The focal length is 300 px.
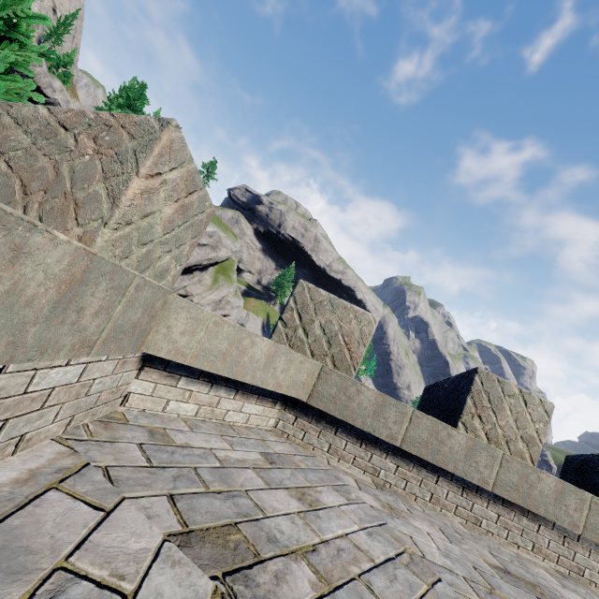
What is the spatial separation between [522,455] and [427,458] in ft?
5.52

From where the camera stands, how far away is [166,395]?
2727mm

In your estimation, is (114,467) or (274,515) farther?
(274,515)

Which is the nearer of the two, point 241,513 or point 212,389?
point 241,513

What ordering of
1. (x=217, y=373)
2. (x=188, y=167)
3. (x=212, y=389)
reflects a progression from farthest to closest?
(x=212, y=389)
(x=217, y=373)
(x=188, y=167)

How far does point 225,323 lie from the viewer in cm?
276

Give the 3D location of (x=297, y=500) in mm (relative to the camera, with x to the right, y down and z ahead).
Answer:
(-19, 1601, 2389)

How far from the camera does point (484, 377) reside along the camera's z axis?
4.49 metres

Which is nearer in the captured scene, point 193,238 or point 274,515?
point 274,515

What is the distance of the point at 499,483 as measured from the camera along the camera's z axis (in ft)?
12.9

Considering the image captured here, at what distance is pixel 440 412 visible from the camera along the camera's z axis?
4.83 metres

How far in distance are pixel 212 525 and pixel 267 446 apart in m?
1.56

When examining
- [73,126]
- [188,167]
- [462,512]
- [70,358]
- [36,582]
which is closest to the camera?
[36,582]

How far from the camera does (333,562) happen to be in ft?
6.06

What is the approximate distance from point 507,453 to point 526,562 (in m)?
1.25

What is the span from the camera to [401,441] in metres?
3.90

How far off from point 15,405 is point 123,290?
2.23 feet

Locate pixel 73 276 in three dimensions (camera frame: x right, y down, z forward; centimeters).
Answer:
(-95, -10, 126)

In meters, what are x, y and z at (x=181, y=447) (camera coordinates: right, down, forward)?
(-0.91, 1.14, 2.30)

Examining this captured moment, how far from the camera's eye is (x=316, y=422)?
398 centimetres

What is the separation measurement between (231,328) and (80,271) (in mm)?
1610

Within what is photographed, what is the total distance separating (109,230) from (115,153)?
48 cm

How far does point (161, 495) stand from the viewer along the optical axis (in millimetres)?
1685
